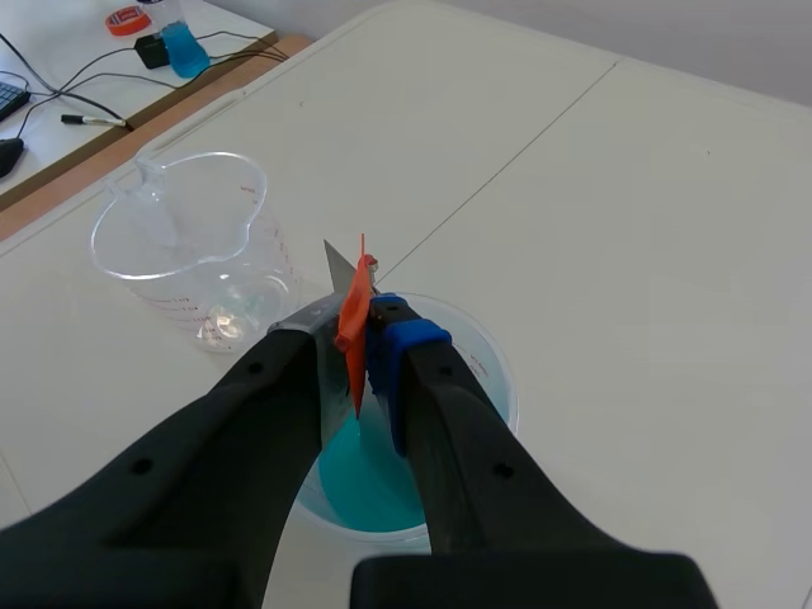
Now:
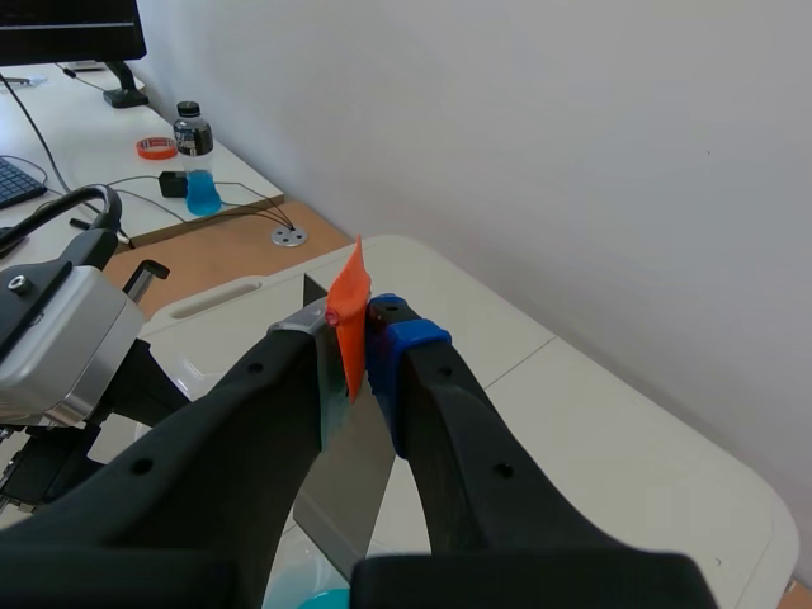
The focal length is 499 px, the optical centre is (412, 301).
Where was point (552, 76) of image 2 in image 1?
out of view
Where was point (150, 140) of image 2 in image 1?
[118, 13]
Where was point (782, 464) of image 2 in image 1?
out of view
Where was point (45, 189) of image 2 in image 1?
[28, 94]
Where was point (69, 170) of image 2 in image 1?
[46, 69]
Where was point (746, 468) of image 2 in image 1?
out of view
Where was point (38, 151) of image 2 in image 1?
[12, 60]
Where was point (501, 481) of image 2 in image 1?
on the gripper
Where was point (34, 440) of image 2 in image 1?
out of view
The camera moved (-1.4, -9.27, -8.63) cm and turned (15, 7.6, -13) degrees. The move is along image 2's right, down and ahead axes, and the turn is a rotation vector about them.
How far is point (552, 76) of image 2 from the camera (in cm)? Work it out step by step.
In image 1: out of view, so can't triangulate
Estimated depth ~ 60.3 cm
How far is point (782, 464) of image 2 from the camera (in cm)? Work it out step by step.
In image 1: out of view, so can't triangulate
Estimated depth ~ 57.3 cm
